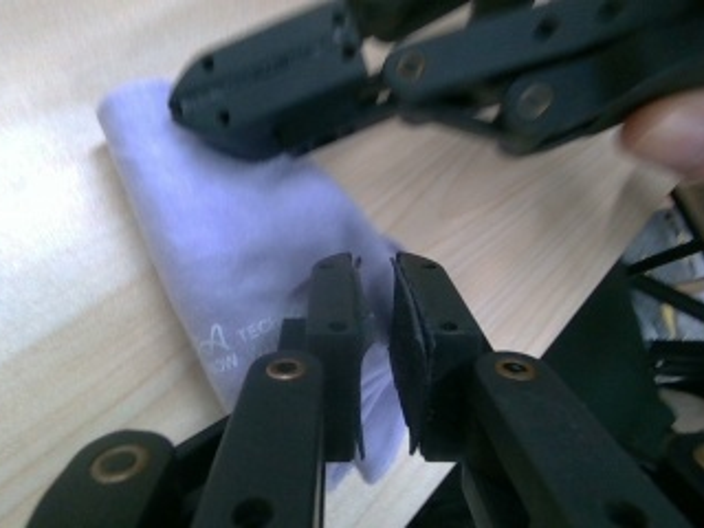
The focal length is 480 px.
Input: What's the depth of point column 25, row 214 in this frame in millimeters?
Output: About 107 mm from the camera.
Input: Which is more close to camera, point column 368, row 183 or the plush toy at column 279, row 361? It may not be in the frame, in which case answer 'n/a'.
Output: n/a
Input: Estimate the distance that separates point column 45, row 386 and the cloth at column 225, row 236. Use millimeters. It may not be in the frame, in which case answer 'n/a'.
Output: About 60 mm, straight-line.
